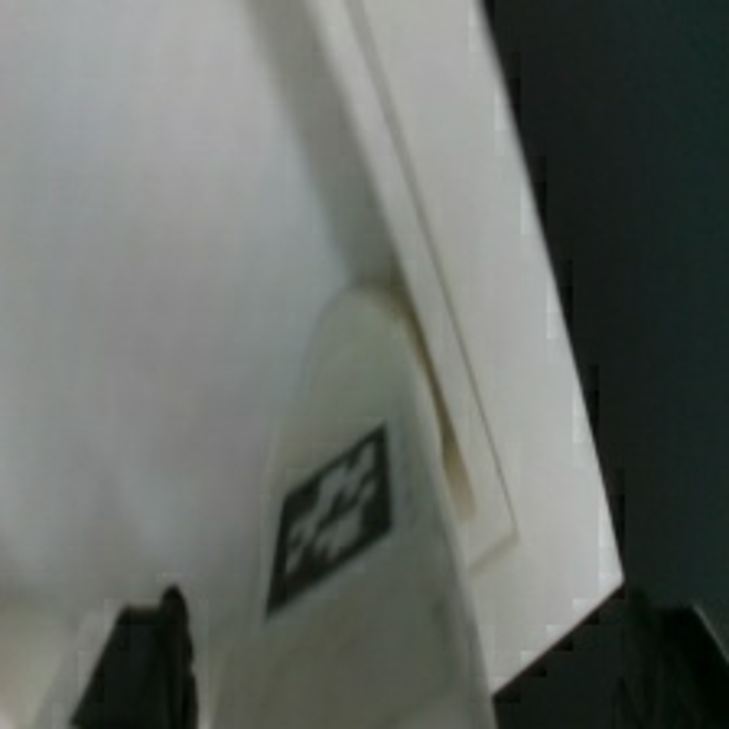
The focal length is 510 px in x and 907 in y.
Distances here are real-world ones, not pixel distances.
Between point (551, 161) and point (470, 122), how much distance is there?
4.0 centimetres

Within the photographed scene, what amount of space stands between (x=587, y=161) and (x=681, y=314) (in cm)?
3.8

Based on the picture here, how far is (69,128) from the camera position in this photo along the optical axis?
0.126 m

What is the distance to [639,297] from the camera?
5.57 inches

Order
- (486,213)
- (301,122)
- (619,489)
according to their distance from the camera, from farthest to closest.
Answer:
(619,489), (301,122), (486,213)

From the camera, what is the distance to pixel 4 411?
14.0 centimetres

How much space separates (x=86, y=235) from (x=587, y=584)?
0.134 m

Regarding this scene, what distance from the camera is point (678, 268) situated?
0.140 meters

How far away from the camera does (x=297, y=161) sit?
0.426 feet

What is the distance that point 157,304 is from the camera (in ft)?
0.444

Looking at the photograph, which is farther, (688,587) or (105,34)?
(688,587)

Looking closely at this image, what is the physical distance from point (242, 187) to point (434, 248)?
0.052 m

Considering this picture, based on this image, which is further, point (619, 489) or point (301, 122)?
point (619, 489)

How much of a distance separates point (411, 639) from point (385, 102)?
60mm

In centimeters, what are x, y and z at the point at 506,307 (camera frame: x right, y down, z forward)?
(3.0, -0.6, 11.2)

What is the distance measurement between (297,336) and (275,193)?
0.073 ft

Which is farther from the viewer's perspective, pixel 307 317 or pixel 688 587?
pixel 688 587

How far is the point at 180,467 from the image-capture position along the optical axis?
0.145 meters

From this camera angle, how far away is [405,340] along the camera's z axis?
0.349ft

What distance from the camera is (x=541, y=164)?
0.133 m

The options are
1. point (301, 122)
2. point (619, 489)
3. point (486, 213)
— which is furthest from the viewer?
point (619, 489)

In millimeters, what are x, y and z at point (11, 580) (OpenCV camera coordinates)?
(-105, 37, 150)

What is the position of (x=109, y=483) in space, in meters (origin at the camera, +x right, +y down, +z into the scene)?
(-0.073, 0.020, 0.145)
